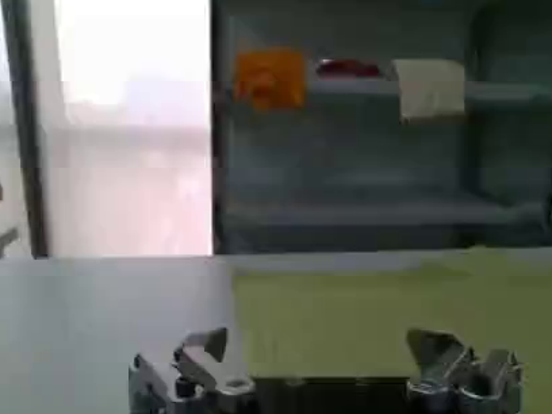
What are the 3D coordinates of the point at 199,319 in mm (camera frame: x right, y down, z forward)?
(-82, 121, 477)

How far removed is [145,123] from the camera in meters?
1.72

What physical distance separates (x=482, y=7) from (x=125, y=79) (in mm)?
1300

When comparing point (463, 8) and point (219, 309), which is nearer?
point (219, 309)

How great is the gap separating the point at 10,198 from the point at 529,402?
188.2cm

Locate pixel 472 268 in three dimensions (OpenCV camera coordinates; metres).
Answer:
(0.291, 0.091, 0.645)

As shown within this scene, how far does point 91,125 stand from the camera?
170.7cm

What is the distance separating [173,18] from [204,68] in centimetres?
20.1

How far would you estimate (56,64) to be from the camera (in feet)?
5.44

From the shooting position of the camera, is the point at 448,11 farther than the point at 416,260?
Yes

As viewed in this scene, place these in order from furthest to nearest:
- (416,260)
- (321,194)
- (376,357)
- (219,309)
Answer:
1. (321,194)
2. (416,260)
3. (219,309)
4. (376,357)

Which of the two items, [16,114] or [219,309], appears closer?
[219,309]

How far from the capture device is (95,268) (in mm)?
618

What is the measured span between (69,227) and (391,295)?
156.1cm

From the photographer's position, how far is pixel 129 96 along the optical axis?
1.69 meters

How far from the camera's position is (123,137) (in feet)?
5.65

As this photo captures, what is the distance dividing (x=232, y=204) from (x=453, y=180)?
89.6 centimetres

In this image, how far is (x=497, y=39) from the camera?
152.9cm

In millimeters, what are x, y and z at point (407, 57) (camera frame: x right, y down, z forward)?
(473, -533, 1601)

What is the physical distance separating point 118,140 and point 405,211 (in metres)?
1.10

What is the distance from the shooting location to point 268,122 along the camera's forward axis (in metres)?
1.55

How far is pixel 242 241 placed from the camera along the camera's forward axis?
5.243 feet

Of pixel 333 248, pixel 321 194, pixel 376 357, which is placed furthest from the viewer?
pixel 333 248
